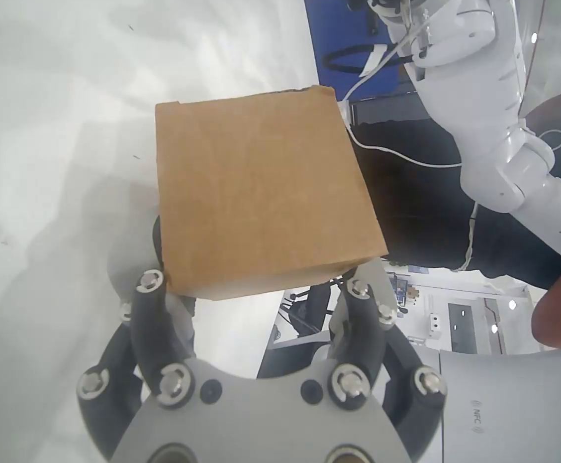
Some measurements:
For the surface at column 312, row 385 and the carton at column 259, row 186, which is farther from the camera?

The carton at column 259, row 186.

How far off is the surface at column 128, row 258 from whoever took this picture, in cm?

8.9 cm.

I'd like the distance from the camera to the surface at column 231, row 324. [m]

0.236 m.

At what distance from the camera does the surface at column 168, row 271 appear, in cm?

8.1 cm.

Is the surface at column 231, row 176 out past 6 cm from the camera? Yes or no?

Yes.

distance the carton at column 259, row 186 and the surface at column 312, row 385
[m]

0.066 m.

